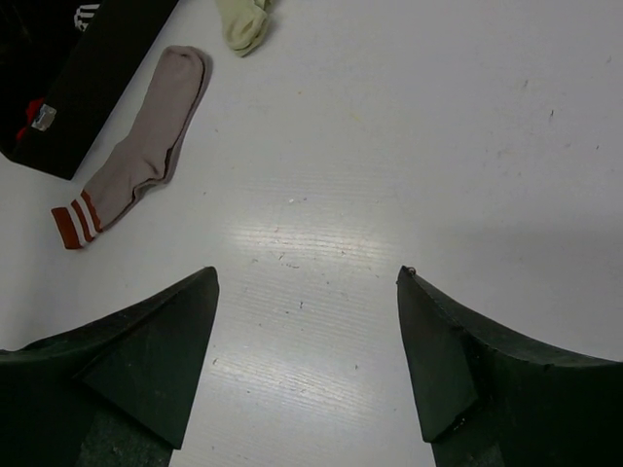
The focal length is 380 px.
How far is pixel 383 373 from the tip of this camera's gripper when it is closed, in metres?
0.208

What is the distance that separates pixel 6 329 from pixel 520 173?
63.9 centimetres

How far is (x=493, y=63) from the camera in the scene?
1.118ft

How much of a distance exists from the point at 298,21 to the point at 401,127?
18.6cm

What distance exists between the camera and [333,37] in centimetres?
40.9

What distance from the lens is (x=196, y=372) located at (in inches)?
5.00

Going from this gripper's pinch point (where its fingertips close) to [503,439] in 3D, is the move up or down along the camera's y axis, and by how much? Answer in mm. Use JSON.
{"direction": "down", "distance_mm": 18}

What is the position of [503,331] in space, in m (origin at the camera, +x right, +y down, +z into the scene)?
(0.042, 0.023, 0.087)

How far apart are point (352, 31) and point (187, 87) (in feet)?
0.674

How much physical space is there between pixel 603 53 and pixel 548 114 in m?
0.063

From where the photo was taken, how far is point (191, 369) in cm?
12.2

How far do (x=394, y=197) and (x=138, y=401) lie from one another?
0.292 m

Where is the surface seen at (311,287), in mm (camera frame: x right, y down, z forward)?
(-8, 53, 361)

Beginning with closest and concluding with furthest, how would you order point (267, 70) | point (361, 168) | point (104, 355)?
point (104, 355), point (361, 168), point (267, 70)

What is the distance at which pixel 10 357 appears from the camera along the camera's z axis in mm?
66

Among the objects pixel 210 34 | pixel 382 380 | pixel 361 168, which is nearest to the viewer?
pixel 382 380

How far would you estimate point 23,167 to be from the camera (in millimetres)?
560

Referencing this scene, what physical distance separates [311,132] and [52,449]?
360 mm

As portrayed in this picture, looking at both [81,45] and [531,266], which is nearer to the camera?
[531,266]

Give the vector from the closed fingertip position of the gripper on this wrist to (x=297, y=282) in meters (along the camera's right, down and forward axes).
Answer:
(-0.016, 0.030, 0.218)

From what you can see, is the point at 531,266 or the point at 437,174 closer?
the point at 531,266

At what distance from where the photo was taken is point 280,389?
0.351m

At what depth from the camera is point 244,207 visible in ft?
1.329

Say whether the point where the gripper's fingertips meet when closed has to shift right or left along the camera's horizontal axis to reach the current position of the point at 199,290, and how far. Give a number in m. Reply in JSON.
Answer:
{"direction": "left", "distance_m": 0.035}

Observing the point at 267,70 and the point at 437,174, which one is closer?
the point at 437,174

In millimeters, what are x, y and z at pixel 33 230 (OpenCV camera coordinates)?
(-396, -2, 524)

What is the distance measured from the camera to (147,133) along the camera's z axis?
0.465 m
